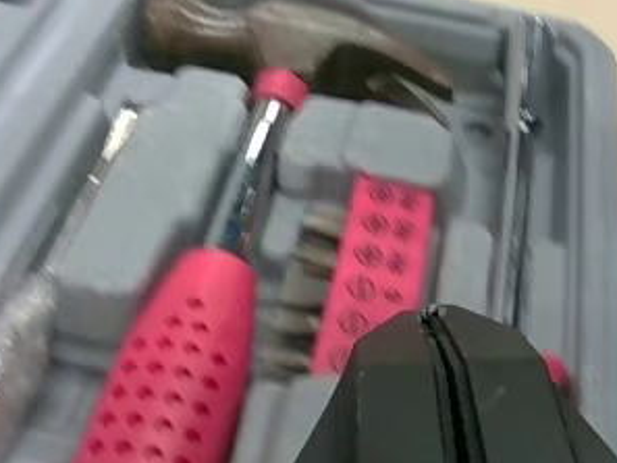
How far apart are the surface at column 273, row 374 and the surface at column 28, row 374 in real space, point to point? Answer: 40mm
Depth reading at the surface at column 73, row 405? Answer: 138mm
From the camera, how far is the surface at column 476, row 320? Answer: 87mm
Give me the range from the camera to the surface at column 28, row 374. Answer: 138mm
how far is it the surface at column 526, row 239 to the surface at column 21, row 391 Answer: 96mm
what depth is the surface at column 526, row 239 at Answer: 160mm
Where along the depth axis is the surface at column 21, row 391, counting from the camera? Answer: 136mm
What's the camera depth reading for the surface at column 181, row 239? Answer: 156mm
